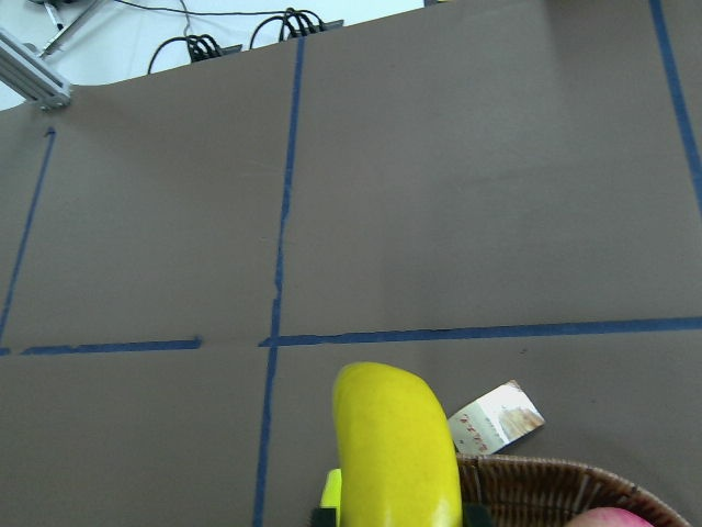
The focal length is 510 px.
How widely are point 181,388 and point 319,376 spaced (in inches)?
6.19

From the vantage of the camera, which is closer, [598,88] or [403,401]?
[403,401]

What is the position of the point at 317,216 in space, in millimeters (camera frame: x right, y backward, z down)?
(-38, -556, -49)

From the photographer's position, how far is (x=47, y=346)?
617 millimetres

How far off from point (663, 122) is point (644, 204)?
86mm

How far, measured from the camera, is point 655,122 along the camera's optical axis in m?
0.471

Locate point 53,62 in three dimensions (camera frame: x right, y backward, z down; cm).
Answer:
(-59.5, -100.4, -39.7)

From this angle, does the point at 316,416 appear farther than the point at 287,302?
No

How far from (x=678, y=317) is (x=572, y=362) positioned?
0.090 metres

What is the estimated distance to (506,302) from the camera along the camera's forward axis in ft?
1.501

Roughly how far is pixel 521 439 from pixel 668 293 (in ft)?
0.560

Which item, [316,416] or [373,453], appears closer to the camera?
[373,453]

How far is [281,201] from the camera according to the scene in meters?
0.579

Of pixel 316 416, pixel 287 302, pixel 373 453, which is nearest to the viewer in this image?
pixel 373 453

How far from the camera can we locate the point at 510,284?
1.515 feet

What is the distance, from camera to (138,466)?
52.0 cm

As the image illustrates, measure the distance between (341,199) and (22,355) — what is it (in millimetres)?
443

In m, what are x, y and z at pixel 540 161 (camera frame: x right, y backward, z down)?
(0.183, -0.495, -0.097)

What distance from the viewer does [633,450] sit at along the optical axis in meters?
0.387

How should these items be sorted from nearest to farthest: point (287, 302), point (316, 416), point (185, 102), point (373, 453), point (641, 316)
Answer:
point (373, 453) → point (641, 316) → point (316, 416) → point (287, 302) → point (185, 102)

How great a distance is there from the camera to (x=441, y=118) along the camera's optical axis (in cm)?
54.8

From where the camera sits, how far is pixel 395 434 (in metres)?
0.153

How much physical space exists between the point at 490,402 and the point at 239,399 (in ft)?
0.803
